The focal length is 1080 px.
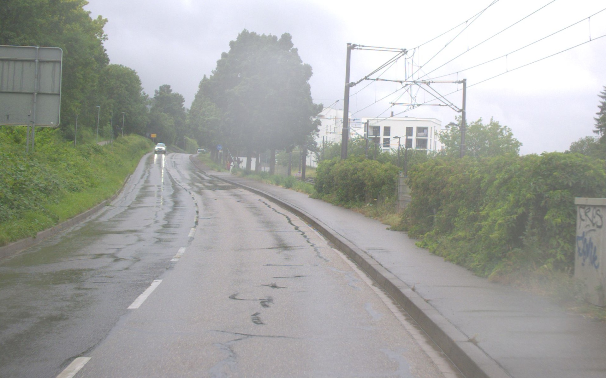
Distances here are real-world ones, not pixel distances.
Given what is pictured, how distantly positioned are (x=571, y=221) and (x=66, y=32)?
218 ft

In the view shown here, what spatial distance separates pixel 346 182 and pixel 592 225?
30.5 metres

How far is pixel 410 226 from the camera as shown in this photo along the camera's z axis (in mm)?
24104

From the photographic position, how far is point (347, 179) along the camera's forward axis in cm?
3866

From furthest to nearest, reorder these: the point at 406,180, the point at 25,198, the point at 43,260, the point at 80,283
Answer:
the point at 406,180
the point at 25,198
the point at 43,260
the point at 80,283

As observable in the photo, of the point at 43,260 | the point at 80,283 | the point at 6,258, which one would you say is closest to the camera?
the point at 80,283

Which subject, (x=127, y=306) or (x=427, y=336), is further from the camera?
(x=127, y=306)

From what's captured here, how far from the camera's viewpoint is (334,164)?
144 ft

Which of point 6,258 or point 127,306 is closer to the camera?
point 127,306

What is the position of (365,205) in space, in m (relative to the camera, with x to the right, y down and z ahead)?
(2.02, 0.64, 33.74)

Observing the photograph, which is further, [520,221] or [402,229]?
[402,229]

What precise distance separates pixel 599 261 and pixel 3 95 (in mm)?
25420

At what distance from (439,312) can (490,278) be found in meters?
3.37

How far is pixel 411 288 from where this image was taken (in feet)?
42.7

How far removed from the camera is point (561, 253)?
13054mm

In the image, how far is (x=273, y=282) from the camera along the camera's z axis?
14.4 metres

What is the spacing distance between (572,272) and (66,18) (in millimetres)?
67503

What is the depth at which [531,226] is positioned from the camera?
46.6 ft

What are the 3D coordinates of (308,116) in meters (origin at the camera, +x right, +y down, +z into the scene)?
(0.56, -4.80, 75.95)

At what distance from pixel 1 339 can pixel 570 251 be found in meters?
6.88

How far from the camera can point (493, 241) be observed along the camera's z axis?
50.1 ft

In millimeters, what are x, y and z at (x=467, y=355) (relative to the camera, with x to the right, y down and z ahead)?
(1296, 1319, 8426)

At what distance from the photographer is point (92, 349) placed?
9328 millimetres
